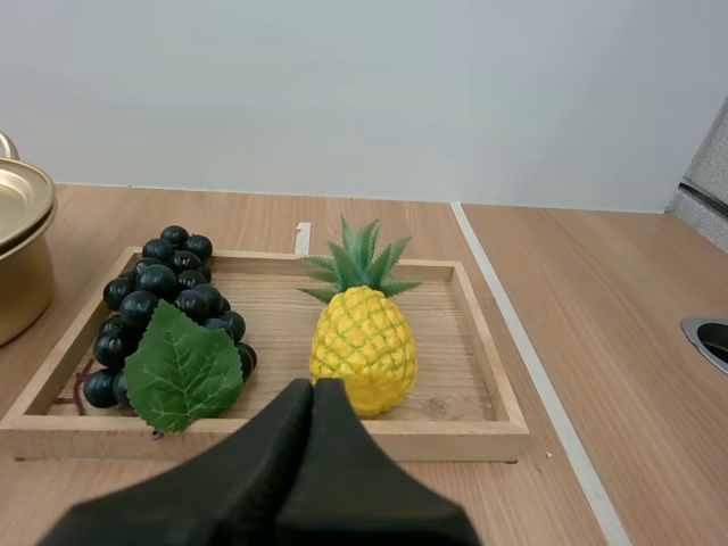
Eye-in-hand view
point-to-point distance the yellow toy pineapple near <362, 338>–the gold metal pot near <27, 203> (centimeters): 24
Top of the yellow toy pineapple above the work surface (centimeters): 7
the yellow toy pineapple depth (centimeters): 22
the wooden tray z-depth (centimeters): 26
